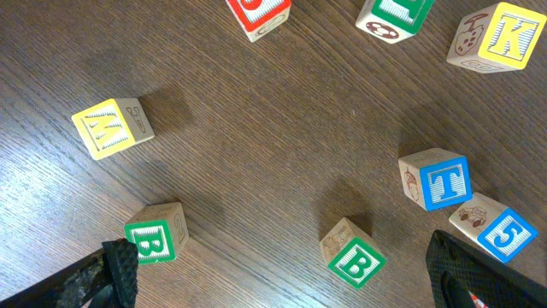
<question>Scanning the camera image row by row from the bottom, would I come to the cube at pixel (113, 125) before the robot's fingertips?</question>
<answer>nope</answer>
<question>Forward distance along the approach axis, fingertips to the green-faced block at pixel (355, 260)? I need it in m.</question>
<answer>0.065</answer>
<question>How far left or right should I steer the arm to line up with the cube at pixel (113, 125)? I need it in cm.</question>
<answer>9.7 to the left</answer>
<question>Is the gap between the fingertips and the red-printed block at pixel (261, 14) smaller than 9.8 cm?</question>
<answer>nope</answer>
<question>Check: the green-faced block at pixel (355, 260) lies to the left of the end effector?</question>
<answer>nope</answer>
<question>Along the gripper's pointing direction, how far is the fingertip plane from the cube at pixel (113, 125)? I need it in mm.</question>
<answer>87</answer>
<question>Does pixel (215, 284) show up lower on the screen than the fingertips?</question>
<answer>yep</answer>
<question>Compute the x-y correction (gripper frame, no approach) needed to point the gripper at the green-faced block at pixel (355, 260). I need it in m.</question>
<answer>0.056 to the right, 0.074 down</answer>
